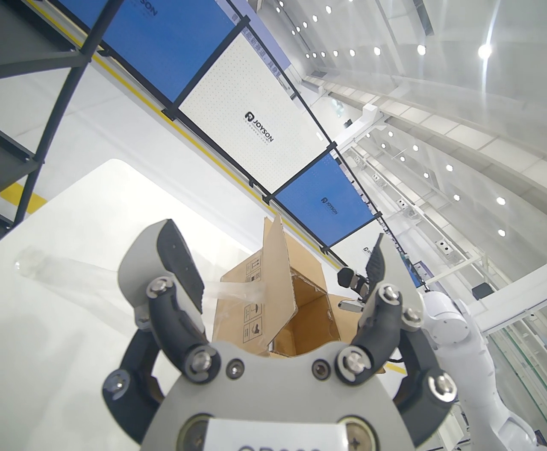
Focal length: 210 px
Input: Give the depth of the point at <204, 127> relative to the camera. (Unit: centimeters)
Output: approximately 218.5 cm
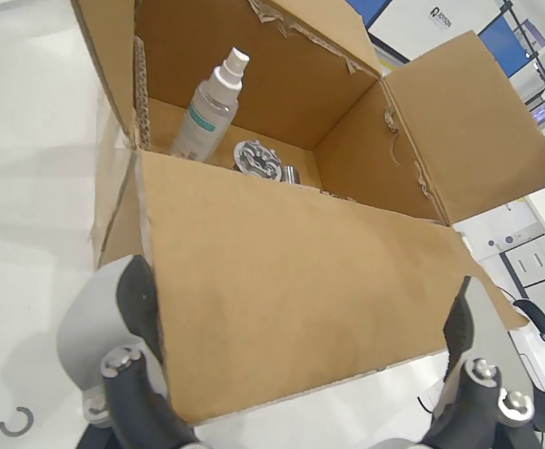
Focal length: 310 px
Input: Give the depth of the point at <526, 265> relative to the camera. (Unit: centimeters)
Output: approximately 223.7 cm
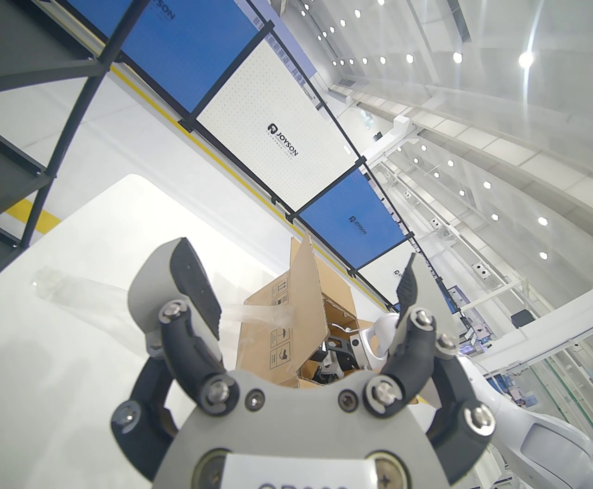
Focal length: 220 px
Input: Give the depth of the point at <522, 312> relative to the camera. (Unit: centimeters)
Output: approximately 485.2 cm
